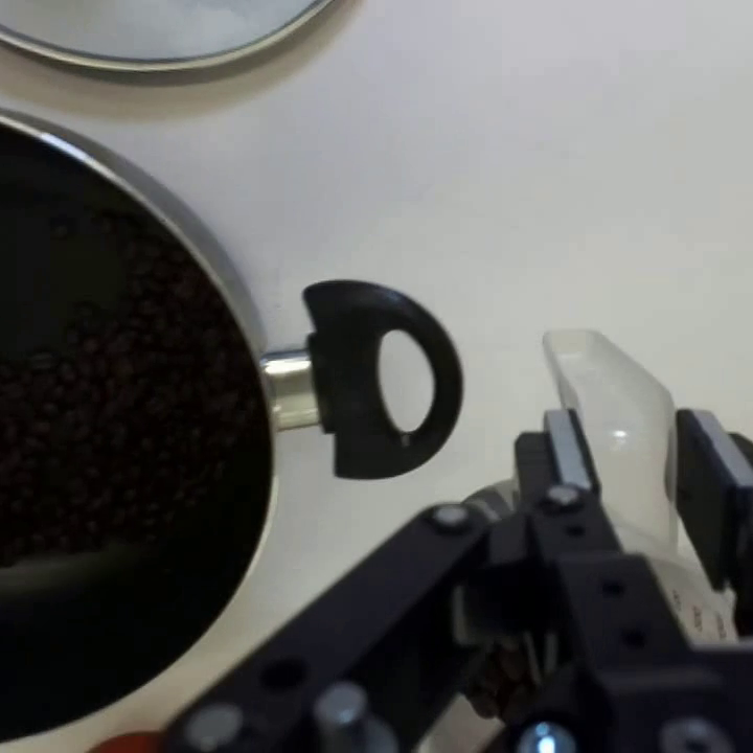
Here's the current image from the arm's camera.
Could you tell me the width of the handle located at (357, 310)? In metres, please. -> 0.055 m or so.
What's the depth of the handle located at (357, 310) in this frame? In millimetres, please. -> It's about 285 mm away.
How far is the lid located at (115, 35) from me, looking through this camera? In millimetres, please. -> The camera is 334 mm from the lid located at (115, 35).
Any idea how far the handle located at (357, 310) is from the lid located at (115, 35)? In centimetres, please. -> My estimate is 17.5 cm.
